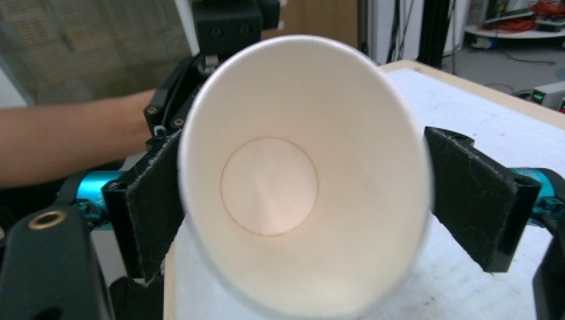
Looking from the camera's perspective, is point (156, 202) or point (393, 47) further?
point (393, 47)

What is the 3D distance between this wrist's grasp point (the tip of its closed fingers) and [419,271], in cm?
19.8

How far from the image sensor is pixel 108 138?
1.053 feet

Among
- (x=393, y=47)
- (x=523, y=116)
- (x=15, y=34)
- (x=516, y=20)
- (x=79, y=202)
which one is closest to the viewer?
(x=79, y=202)

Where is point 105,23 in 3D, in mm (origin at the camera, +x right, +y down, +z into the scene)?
(-1076, -833, 1756)

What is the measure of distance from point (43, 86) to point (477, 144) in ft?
7.571

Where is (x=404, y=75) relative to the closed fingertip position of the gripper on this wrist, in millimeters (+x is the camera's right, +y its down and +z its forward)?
(246, -182, 490)

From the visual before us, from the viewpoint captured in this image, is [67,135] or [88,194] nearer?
[88,194]

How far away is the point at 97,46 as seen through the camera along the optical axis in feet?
5.902

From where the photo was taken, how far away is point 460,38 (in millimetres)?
2276

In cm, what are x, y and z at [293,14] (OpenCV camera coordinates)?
(7.0, -86.8, 172.1)

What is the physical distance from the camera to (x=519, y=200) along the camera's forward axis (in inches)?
2.62

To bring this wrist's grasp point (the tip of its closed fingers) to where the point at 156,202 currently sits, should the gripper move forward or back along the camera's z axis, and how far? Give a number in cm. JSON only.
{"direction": "back", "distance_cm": 3.5}

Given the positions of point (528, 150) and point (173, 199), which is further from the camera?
point (528, 150)

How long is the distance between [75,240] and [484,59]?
9.075 ft

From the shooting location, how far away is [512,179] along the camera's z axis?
69 mm

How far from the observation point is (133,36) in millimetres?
1840

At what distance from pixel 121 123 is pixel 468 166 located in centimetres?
33.2

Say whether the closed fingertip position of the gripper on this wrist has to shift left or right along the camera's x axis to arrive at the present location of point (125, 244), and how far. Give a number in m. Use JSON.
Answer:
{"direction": "left", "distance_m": 0.047}

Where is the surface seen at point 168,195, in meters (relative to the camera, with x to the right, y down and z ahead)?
(-0.033, 0.010, 0.084)

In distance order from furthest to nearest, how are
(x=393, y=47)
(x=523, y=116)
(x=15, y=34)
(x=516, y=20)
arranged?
(x=516, y=20) → (x=15, y=34) → (x=393, y=47) → (x=523, y=116)

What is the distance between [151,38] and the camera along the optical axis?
1881 mm

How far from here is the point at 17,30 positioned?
163.5 cm

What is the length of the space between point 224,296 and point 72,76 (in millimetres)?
2131

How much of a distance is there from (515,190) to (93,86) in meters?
2.294

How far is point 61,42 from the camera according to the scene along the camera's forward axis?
1.728m

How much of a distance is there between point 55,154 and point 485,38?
2.950 metres
